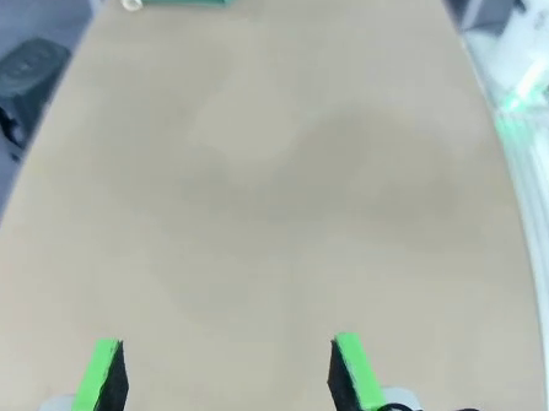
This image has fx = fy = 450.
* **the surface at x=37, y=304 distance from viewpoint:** 382 millimetres
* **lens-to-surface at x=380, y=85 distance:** 576 millimetres
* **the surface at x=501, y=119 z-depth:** 766 millimetres
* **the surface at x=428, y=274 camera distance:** 433 millimetres
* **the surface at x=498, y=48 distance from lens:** 794 millimetres
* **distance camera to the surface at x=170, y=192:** 461 millimetres
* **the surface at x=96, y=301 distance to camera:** 390 millimetres
